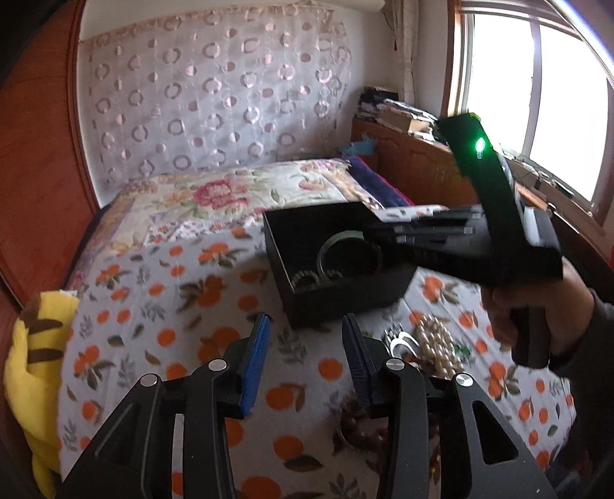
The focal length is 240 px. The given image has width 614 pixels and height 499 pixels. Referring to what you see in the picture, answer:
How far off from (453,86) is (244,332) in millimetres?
2198

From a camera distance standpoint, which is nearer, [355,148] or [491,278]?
[491,278]

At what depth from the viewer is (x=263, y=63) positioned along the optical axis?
4.517 feet

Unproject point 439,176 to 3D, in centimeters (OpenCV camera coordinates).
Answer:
(87.1, -55.3, 129.8)

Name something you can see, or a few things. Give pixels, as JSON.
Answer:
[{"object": "brown bead bracelet", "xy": [361, 418]}, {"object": "pearl strand", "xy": [438, 342]}]

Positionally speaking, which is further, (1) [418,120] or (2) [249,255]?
(1) [418,120]

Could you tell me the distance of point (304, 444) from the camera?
135mm

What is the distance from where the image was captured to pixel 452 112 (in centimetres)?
139.8

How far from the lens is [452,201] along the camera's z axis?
1.259m

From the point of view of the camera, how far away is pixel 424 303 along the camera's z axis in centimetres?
24.2

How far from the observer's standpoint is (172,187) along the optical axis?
1.046 m

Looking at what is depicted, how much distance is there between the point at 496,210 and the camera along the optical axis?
0.097 meters

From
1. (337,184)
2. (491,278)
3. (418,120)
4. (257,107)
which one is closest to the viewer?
(491,278)

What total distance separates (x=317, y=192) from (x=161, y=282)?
0.896m

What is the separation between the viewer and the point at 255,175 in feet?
3.818

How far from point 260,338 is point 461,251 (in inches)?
4.83

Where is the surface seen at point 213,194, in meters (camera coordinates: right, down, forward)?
(-0.433, -0.311, 1.008)

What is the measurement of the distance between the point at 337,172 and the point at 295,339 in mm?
1225
